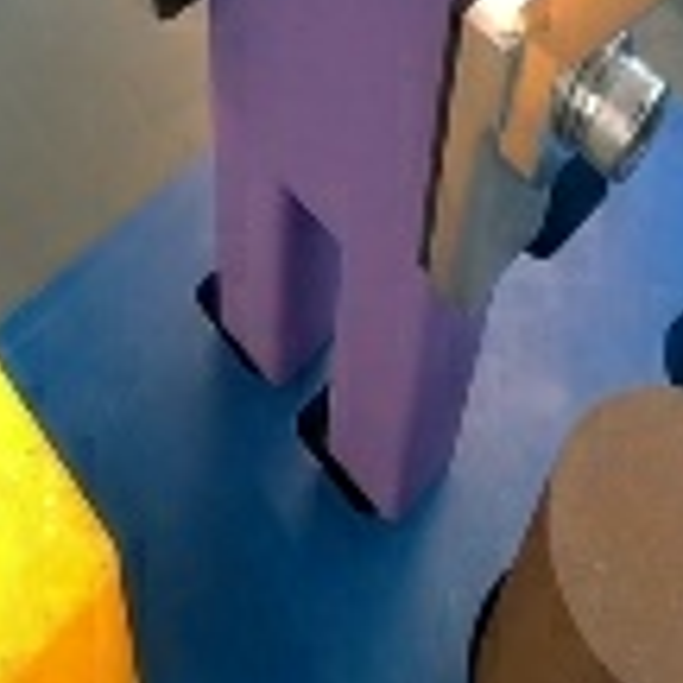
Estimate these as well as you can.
> Depth check: is the surface at (192, 60) in front of the surface at (28, 395) from the camera's point of view?
No.
> Order the surface at (547, 667) and the surface at (496, 9) by distance to the camera: which is closest?
The surface at (496, 9) is closer.
> Ranking the surface at (186, 205) and the surface at (559, 547) by distance from the camera, which comes out farther?
It would be the surface at (186, 205).
> Give the 3D distance separating the surface at (559, 547) and the surface at (192, 60).
~20.9 cm
